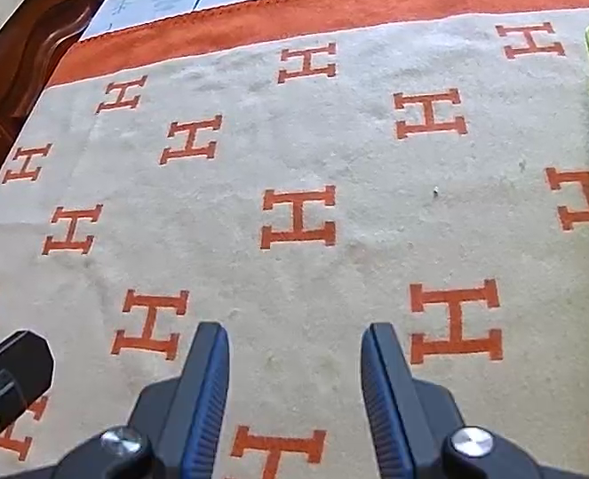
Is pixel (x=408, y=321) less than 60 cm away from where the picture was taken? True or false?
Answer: true
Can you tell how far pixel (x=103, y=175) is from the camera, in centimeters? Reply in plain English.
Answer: Along the camera's viewing axis, pixel (x=103, y=175) is 41 cm out.
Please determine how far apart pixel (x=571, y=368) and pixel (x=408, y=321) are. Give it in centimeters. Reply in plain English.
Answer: Between pixel (x=571, y=368) and pixel (x=408, y=321), the distance is 9 cm.
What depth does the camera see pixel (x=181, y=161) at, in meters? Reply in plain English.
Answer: Pixel (x=181, y=161) is at a depth of 0.39 m.
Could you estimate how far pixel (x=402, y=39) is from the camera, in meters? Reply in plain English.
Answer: Pixel (x=402, y=39) has a depth from the camera of 0.40 m.
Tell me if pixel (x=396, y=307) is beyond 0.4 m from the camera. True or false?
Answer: false
